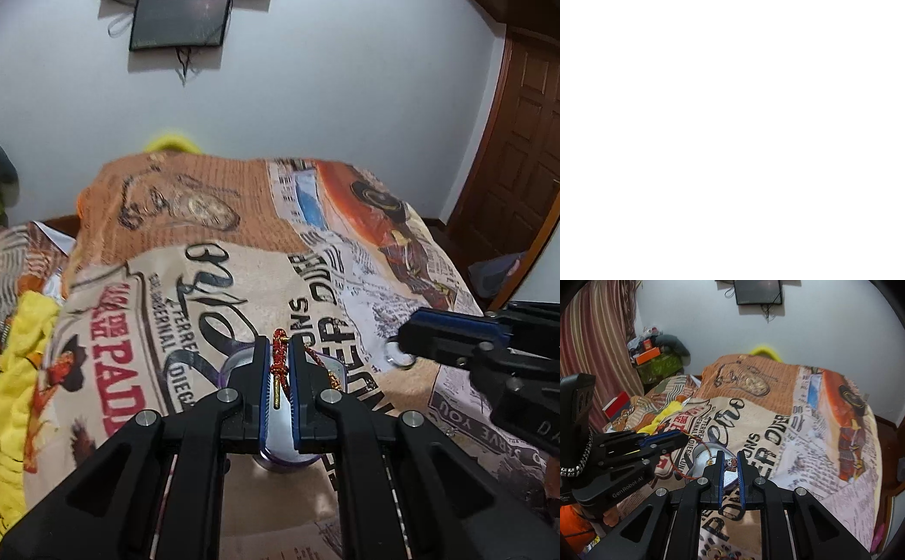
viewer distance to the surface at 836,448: 27 centimeters
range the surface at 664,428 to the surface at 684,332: 148 centimeters
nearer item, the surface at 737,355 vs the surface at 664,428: the surface at 664,428
